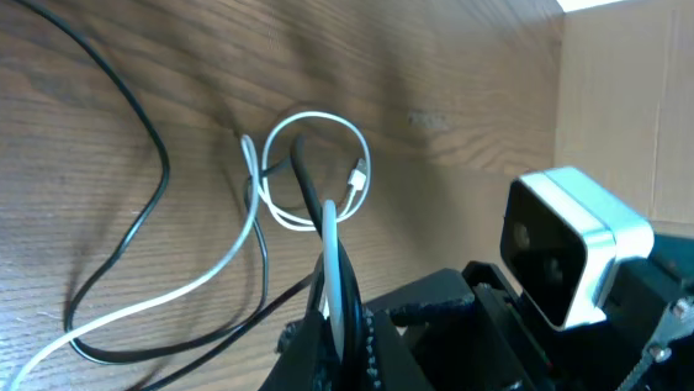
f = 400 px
Input: the spot at (476, 345) vs the spot at (224, 86), which is further away
Output: the spot at (224, 86)
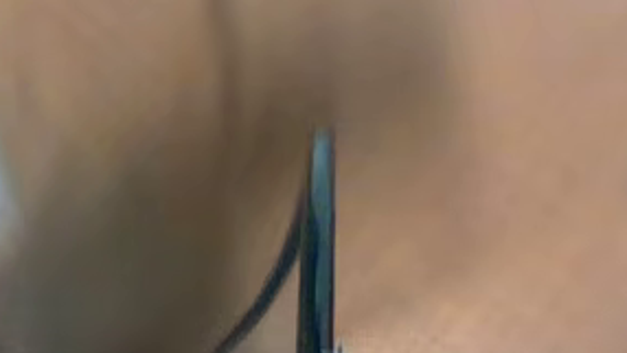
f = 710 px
Input: the spot at (536, 47) vs the spot at (51, 209), which is further away
Output: the spot at (51, 209)
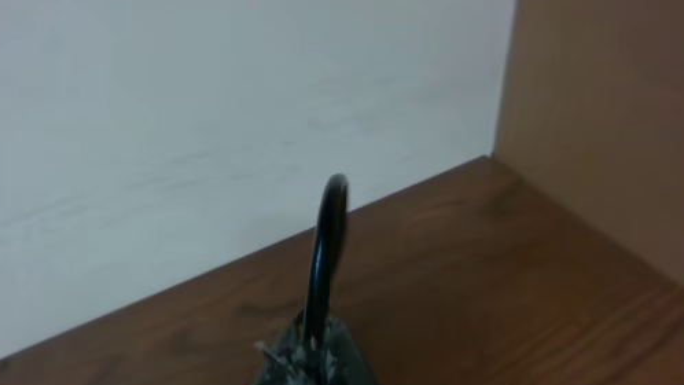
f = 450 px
Input: the spot at (366, 136) vs the spot at (44, 37), which is further away
Output: the spot at (366, 136)
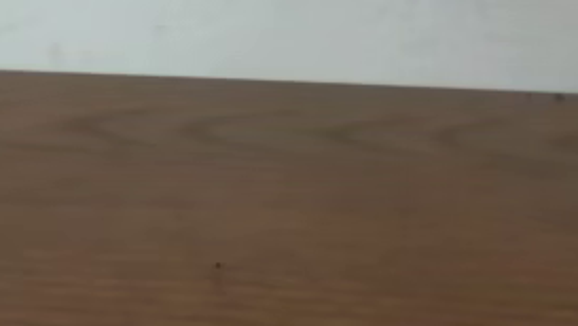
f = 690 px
Input: the spot at (403, 45) vs the spot at (329, 320), which is further away
Output: the spot at (403, 45)
